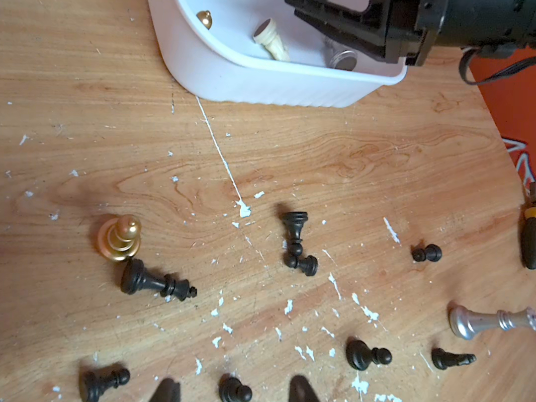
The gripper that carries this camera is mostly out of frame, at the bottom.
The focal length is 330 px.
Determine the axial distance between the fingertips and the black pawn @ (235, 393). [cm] Close to 6.7cm.
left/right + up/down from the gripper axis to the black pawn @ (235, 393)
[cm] Shift 0.2cm right and 9.6cm down.
